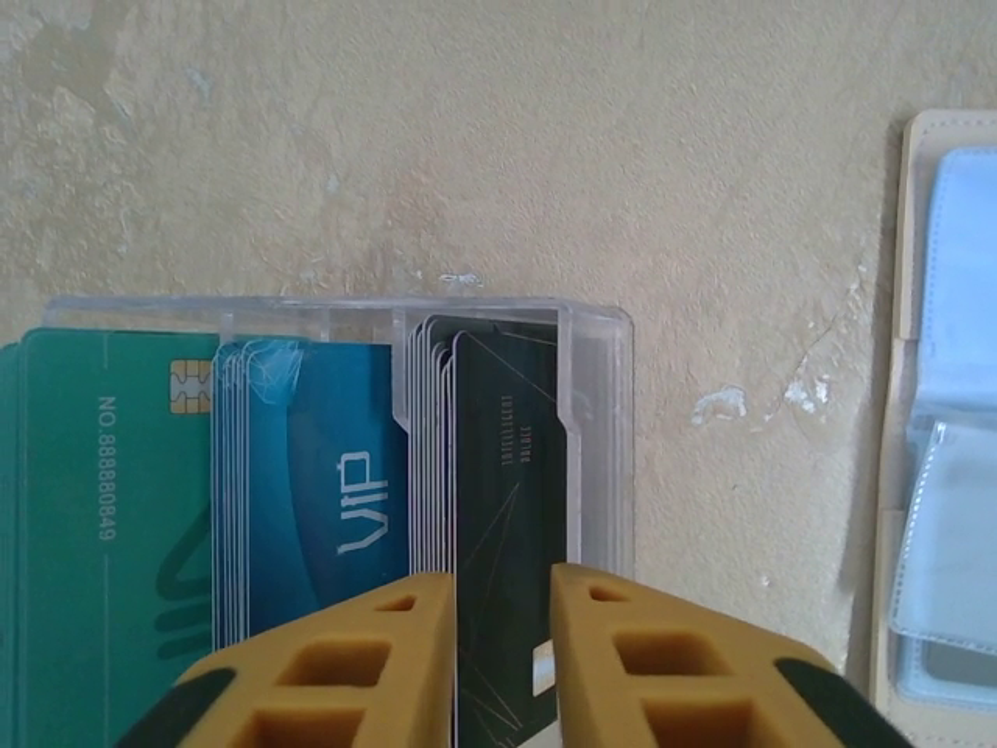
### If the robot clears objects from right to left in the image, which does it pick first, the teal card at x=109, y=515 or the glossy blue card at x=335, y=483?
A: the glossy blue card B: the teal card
A

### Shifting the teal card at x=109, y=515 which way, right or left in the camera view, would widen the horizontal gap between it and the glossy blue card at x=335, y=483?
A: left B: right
A

